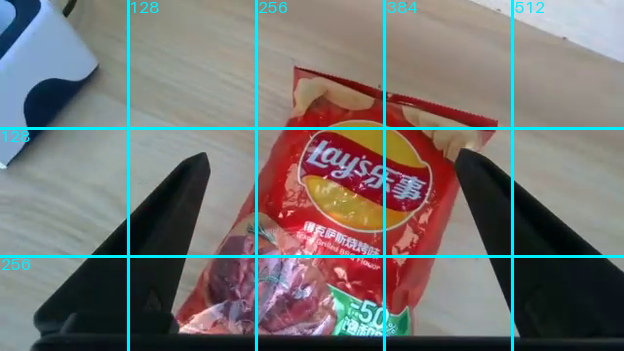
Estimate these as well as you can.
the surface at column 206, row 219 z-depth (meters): 0.264
